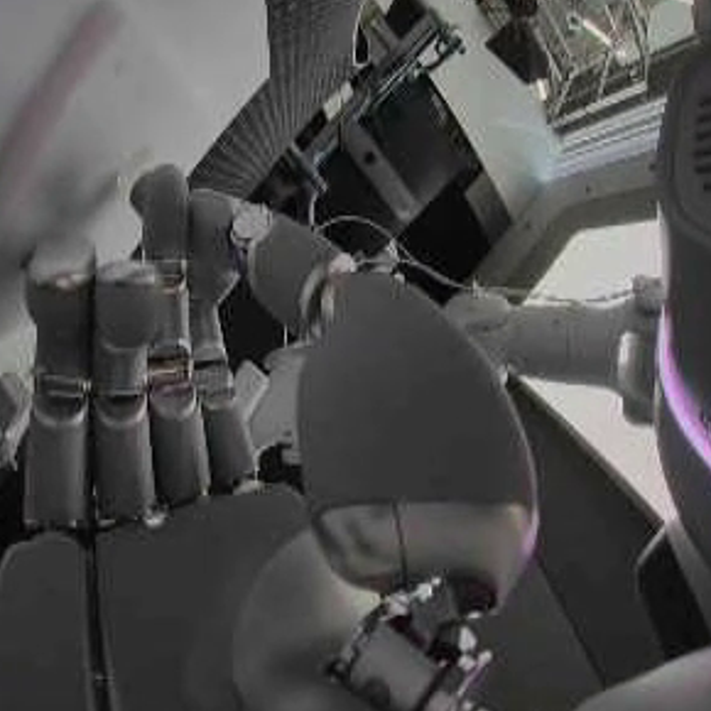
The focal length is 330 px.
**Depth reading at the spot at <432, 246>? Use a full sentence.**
From where the picture was taken, the spot at <432, 246> is about 2.89 m away.

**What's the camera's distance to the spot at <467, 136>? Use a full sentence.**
From the viewpoint of this photo, the spot at <467, 136> is 2.55 m away.

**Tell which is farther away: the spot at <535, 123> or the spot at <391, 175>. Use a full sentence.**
Given the spot at <535, 123> and the spot at <391, 175>, the farther one from the lens is the spot at <535, 123>.

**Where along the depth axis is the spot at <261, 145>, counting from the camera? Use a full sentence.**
The spot at <261, 145> appears at a camera distance of 0.33 m.

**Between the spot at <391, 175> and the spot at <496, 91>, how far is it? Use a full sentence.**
Going straight from the spot at <496, 91> to the spot at <391, 175> covers 2.22 m.

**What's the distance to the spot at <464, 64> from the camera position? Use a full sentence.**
The range from the camera to the spot at <464, 64> is 2.27 m.

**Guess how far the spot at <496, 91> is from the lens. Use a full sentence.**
The range from the camera to the spot at <496, 91> is 2.39 m.

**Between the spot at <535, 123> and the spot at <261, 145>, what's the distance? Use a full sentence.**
The spot at <535, 123> and the spot at <261, 145> sit about 3.19 m from each other.

